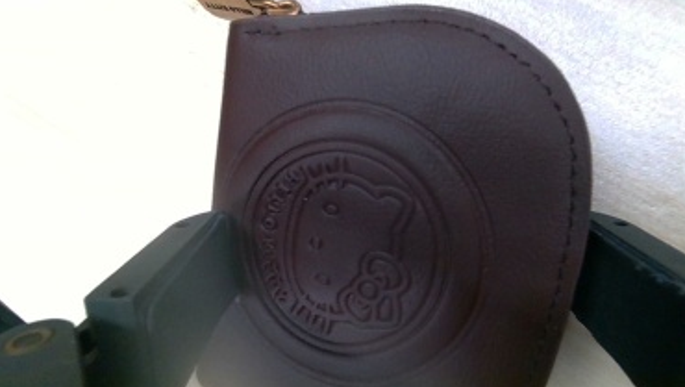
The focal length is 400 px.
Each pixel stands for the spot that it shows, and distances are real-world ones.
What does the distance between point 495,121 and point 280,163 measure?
4.6 cm

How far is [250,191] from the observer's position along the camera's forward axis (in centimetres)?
9.5

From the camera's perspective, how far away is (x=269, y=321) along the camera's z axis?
9.7 cm

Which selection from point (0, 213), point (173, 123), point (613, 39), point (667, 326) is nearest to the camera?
point (667, 326)

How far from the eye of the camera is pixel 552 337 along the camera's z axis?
0.075 m

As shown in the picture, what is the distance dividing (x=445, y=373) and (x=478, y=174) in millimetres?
42

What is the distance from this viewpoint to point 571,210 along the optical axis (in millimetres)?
72

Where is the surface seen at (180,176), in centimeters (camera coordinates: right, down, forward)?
(-5.3, -0.5, 13.5)

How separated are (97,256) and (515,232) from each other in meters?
0.150

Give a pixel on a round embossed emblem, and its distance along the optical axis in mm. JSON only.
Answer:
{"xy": [360, 260], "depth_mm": 87}

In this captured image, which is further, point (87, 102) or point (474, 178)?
point (87, 102)

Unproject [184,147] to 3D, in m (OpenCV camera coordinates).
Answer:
(-0.051, -0.015, 0.133)

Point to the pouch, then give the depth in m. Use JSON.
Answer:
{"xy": [402, 223], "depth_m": 0.083}

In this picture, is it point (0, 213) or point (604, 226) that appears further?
point (0, 213)

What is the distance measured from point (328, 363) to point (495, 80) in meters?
0.070

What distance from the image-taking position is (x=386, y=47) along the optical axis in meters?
0.080

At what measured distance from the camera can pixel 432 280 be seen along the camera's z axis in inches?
3.20

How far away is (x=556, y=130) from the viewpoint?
7.1 centimetres

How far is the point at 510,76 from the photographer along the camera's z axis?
73 mm
